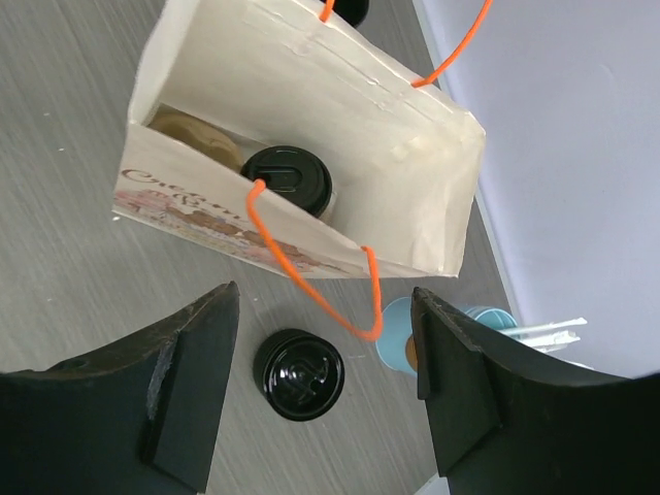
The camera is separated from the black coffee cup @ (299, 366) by four hundred thirty-eight millimetres.
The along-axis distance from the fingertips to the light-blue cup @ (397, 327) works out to one hundred seventy-seven millimetres.
